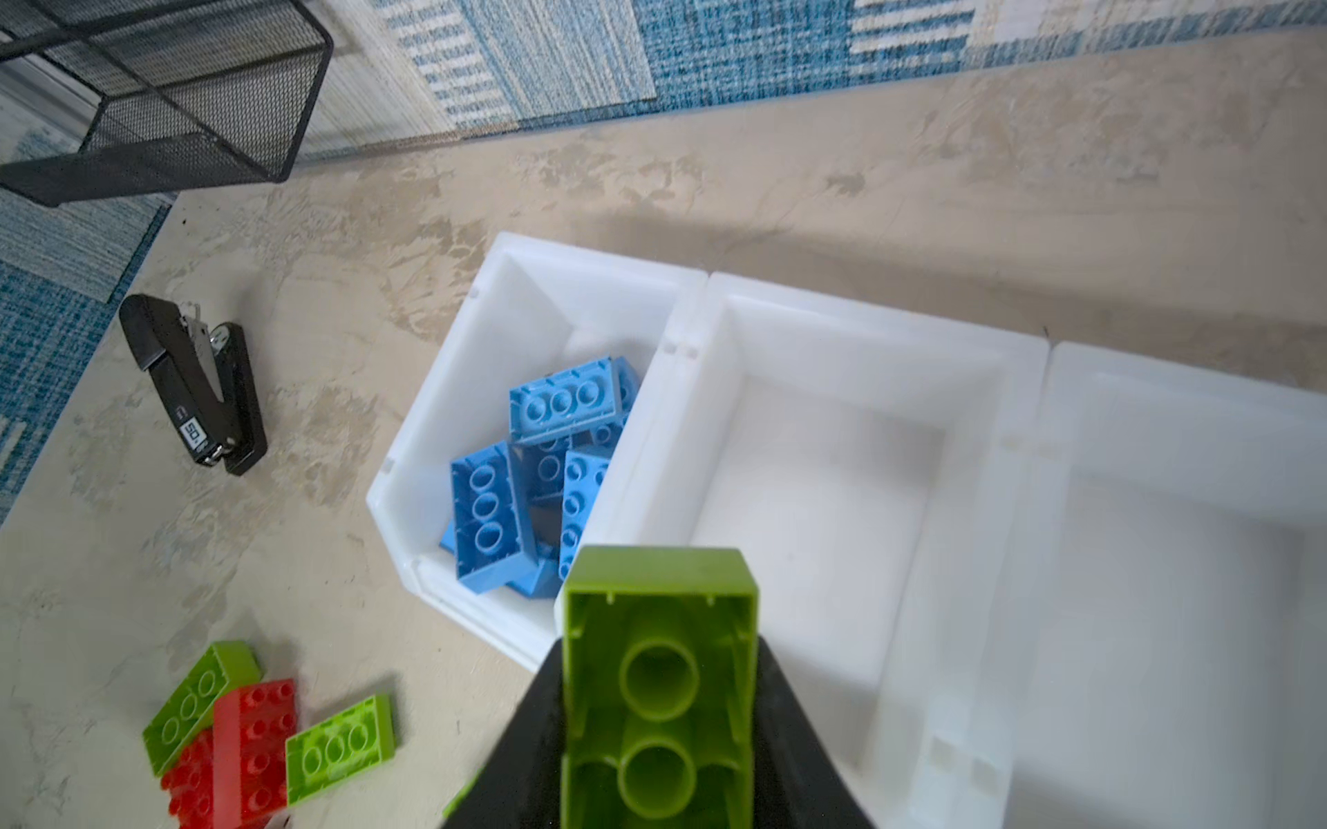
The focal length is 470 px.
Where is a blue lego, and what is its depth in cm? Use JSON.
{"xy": [587, 461], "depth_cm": 22.7}
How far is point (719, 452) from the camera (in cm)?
24.3
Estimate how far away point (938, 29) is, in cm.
29.1
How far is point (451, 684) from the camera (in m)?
0.260
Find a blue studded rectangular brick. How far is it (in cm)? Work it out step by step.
Pixel: (495, 533)
Endpoints: (481, 451), (500, 585)
Span in pixels = sqrt((500 - 481)**2 + (585 - 451)**2) = 135 px
Actual span ~ 6.8 cm
Distance = focal length * actual span / span in pixels = 470 * 6.8 / 135 = 23.7 cm
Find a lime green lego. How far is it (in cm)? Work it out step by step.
Pixel: (661, 608)
Endpoints: (563, 687), (754, 689)
Span in pixels = sqrt((754 - 563)**2 + (689 - 687)**2) = 191 px
Actual span ~ 3.1 cm
Distance = focal length * actual span / span in pixels = 470 * 3.1 / 191 = 7.6 cm
